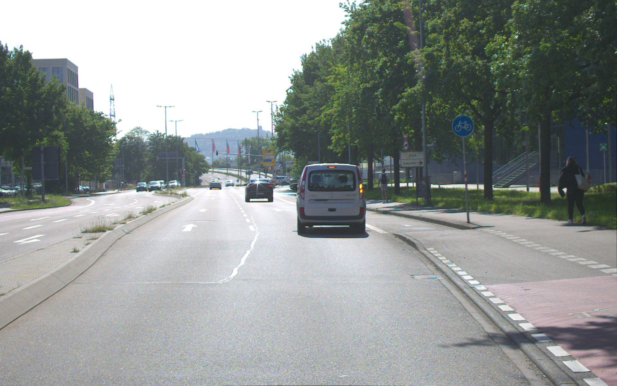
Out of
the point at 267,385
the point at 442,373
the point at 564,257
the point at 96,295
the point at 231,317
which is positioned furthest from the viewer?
the point at 564,257

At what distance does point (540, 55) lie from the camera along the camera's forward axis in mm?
31937

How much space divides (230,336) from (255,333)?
26 centimetres

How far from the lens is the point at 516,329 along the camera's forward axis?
35.1 feet

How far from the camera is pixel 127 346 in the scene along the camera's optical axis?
9.56 meters

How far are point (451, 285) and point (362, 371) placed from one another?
6793mm

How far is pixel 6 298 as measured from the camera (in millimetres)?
11835

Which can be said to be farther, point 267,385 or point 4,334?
point 4,334

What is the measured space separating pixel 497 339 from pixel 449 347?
2.13ft

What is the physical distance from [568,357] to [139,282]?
783 centimetres

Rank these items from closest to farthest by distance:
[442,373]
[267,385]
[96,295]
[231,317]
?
[267,385]
[442,373]
[231,317]
[96,295]

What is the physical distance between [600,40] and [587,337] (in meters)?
18.0

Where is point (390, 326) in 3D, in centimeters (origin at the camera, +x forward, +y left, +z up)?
(1113, -85, -138)

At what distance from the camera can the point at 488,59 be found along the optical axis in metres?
43.6

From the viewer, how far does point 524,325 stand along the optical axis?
35.6 feet

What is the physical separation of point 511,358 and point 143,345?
10.3ft

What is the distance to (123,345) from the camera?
9.54 metres

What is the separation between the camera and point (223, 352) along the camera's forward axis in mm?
9345

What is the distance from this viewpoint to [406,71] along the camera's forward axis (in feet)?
172

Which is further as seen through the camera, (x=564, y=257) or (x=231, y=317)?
(x=564, y=257)

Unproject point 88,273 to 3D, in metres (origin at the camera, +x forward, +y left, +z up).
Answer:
(16.37, 3.23, -1.24)

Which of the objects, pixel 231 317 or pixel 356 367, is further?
pixel 231 317

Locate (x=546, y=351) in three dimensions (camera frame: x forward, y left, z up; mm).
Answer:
(9295, -2025, -1358)
